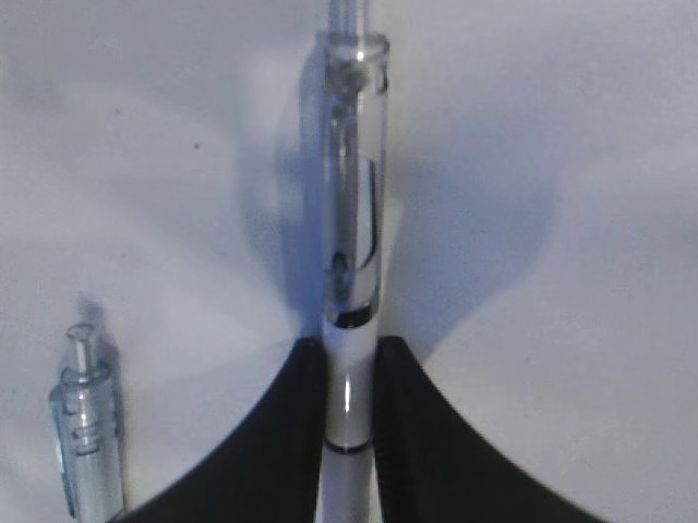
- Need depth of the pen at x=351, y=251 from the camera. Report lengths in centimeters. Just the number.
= 10.5
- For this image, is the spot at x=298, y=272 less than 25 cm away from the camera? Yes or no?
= yes
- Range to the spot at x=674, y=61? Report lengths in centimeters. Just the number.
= 9.3
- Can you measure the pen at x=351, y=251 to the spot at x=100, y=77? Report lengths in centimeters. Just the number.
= 5.8
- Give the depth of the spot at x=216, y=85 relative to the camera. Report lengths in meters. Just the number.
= 0.101
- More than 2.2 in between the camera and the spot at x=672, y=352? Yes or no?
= yes
